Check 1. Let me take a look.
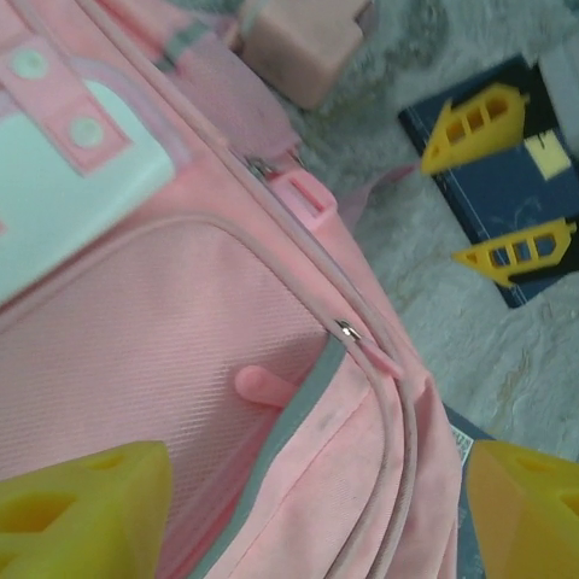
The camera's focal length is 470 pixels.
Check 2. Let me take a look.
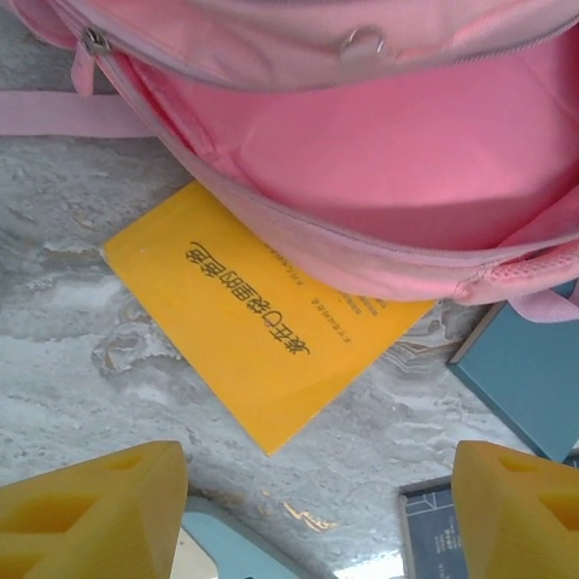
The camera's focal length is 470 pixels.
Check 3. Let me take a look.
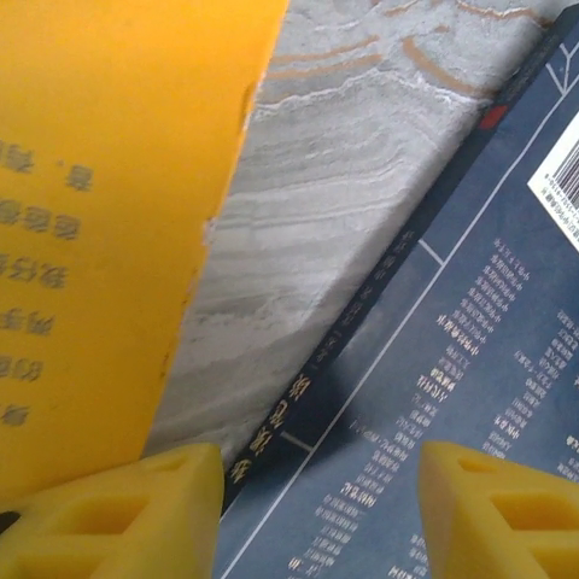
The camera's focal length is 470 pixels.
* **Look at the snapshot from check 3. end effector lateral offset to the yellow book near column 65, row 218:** left 35 mm
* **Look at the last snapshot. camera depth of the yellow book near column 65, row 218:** 65 mm
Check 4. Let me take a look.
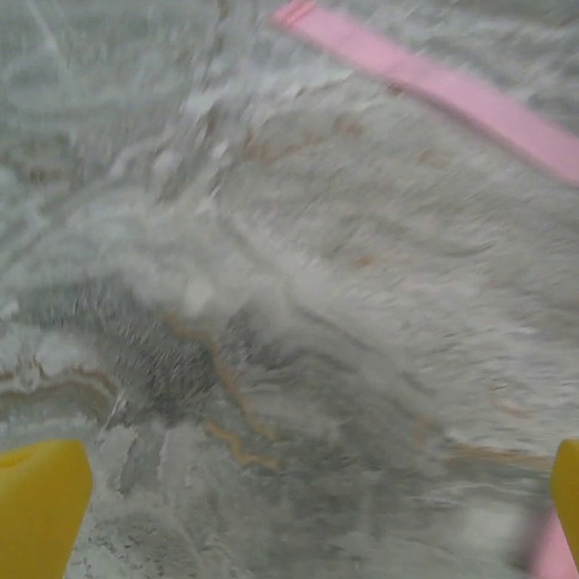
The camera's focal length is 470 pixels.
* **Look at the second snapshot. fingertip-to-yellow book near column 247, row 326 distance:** 164 mm
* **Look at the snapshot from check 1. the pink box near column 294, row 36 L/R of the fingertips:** left
